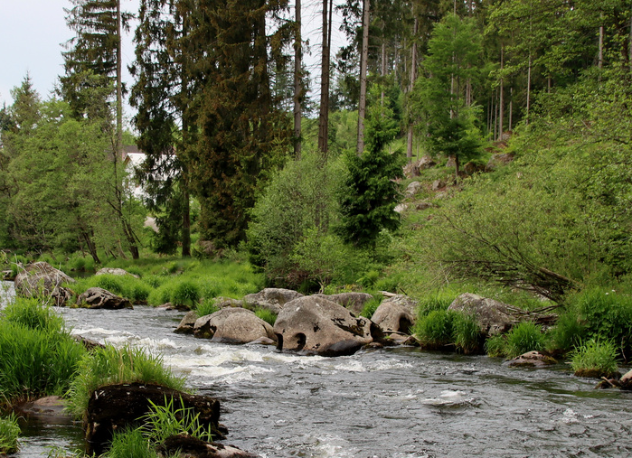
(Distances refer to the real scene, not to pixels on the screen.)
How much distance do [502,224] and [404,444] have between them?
36.7 ft

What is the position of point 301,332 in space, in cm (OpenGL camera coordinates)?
(-36, -261, -1961)

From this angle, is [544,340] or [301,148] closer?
[544,340]

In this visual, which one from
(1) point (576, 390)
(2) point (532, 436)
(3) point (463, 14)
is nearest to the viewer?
(2) point (532, 436)

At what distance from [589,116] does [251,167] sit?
787 inches

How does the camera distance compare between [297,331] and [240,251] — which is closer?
[297,331]

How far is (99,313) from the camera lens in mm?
26736

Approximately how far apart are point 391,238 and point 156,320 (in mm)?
8982

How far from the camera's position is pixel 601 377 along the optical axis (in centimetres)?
1446

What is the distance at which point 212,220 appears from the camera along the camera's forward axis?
39.5 meters

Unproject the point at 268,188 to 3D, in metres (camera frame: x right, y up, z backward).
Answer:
(-2.01, 1.68, -33.03)

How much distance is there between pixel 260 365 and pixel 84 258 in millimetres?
28762

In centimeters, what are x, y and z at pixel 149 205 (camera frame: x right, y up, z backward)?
(-952, 131, -4513)

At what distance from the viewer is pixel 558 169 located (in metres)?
20.2

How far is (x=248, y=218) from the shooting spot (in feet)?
123

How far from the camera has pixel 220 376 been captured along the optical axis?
14.8 metres

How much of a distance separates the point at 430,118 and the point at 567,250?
28.3 m

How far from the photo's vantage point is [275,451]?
370 inches

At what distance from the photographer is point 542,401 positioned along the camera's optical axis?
40.9 feet

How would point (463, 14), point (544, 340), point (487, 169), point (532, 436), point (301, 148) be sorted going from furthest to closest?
point (463, 14) > point (487, 169) > point (301, 148) > point (544, 340) > point (532, 436)

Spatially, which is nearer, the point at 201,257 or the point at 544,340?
the point at 544,340

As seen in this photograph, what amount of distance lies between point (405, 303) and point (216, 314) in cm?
531

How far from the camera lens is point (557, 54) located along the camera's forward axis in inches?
1428
